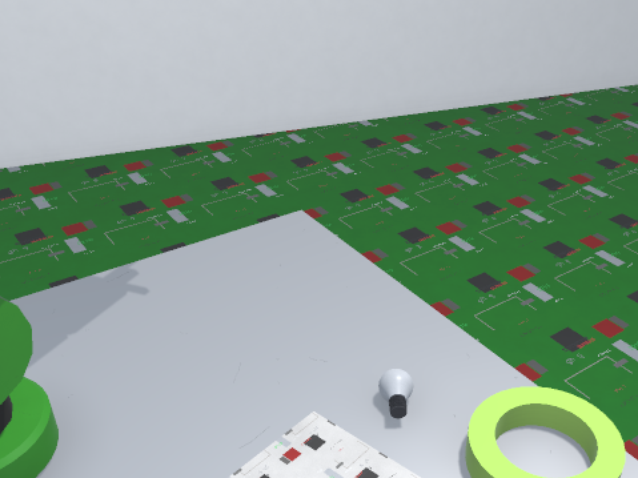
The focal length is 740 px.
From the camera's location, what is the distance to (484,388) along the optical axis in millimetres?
609

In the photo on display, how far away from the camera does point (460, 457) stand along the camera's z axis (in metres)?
0.54

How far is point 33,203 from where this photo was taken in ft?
8.78

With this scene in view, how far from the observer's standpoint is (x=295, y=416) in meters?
0.59

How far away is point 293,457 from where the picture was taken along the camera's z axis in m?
0.55

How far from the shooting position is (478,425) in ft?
1.77

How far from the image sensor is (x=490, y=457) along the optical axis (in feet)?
1.68

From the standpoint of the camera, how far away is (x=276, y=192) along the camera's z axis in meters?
2.73

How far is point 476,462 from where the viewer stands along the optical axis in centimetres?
51.3
